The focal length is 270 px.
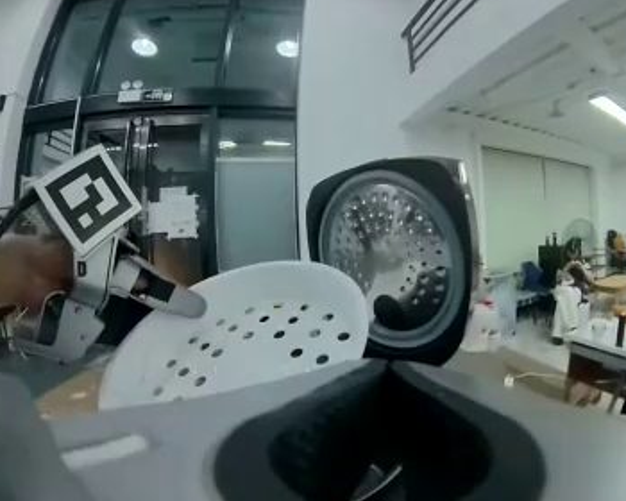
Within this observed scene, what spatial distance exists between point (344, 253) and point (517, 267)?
398.8 centimetres

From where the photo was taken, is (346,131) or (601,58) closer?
(601,58)

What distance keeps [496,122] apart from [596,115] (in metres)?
1.451

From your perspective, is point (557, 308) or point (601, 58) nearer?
point (601, 58)

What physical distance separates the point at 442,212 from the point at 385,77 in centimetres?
326.3

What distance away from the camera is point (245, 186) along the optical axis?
9.770ft

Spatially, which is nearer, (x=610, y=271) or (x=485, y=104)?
(x=485, y=104)

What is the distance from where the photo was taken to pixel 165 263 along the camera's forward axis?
2892 mm

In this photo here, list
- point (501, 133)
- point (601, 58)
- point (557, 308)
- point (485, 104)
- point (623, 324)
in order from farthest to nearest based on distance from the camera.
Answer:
point (501, 133) > point (485, 104) > point (557, 308) > point (601, 58) > point (623, 324)

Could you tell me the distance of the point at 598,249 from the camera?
3369 millimetres

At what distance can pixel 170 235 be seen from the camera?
9.458 feet

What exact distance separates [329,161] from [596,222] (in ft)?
17.706

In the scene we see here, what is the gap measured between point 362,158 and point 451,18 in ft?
5.665

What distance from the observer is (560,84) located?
168.3 centimetres

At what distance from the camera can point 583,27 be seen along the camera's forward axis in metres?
0.886

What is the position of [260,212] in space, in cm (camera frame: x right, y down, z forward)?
(-58.4, -41.4, 301.5)

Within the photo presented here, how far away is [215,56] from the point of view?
2807 millimetres

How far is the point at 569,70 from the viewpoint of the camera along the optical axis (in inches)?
55.63

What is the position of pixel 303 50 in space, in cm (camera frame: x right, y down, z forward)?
(-22.5, -220.4, 263.0)

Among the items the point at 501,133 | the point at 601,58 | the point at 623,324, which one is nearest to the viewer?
the point at 623,324

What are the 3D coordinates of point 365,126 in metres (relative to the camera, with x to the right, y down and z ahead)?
(0.533, -1.376, 2.757)

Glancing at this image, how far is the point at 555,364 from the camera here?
1.616 meters

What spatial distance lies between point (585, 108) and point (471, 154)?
1.666 metres
